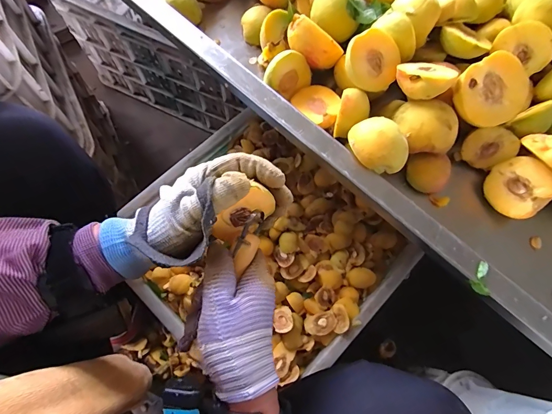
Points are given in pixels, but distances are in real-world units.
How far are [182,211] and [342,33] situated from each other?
0.30 meters

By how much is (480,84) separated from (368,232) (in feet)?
0.84

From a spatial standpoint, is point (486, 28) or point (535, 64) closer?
point (535, 64)

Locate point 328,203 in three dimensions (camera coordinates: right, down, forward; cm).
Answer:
(8.6, -0.6, 54.6)

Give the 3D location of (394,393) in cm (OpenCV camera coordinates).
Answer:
(10.7, 16.7, 30.3)

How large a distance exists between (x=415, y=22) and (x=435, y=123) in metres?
0.13

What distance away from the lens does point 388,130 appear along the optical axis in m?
0.34

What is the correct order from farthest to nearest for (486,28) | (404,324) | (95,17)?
(404,324)
(95,17)
(486,28)

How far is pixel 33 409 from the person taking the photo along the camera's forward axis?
0.22 meters

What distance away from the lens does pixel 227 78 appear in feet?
1.24

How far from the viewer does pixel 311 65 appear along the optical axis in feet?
1.33

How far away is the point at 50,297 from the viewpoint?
282 millimetres

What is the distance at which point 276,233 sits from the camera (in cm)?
51.7

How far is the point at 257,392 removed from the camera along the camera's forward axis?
0.821ft

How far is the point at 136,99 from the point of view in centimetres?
87.2

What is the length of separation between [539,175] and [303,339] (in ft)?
1.13

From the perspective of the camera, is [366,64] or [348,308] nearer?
[366,64]

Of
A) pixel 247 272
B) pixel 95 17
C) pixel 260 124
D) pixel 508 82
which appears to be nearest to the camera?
pixel 247 272

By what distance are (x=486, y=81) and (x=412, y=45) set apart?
0.286 ft

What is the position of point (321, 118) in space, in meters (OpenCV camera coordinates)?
(0.052, -0.101, 0.386)

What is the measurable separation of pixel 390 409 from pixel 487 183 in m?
0.27

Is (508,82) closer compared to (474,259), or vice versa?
(474,259)

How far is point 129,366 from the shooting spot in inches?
13.78
